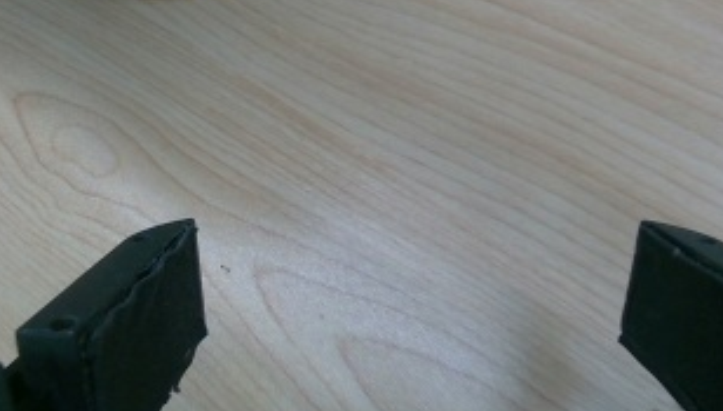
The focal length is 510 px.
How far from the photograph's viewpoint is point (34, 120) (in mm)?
152

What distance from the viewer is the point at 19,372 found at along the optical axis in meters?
0.06

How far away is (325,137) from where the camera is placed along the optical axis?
0.15 meters

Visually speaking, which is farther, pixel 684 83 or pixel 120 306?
pixel 684 83

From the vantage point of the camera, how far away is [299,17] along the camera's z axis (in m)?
0.17

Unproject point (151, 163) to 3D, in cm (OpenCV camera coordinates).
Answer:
(-6.0, -1.2, 14.5)

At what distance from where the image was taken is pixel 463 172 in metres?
0.14

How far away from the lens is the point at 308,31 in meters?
0.17

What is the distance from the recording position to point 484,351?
0.12m

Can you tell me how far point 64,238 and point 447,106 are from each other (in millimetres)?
113

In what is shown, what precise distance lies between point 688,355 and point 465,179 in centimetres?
7.4

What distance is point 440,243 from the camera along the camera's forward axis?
13.4 cm

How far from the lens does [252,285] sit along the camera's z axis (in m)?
0.13

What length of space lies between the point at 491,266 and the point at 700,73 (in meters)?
0.09

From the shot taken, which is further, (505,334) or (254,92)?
(254,92)

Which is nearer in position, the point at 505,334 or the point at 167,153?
the point at 505,334

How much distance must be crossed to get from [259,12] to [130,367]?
13.2cm

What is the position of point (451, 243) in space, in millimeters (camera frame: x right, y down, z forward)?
(24, 10, 134)

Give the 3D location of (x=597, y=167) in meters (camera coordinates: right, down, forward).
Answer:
(0.066, -0.011, 0.142)

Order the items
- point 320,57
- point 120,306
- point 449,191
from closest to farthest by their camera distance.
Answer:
point 120,306 → point 449,191 → point 320,57

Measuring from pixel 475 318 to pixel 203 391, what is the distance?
0.07 meters

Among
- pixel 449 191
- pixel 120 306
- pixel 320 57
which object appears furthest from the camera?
pixel 320 57

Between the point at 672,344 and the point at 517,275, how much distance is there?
4.9 centimetres
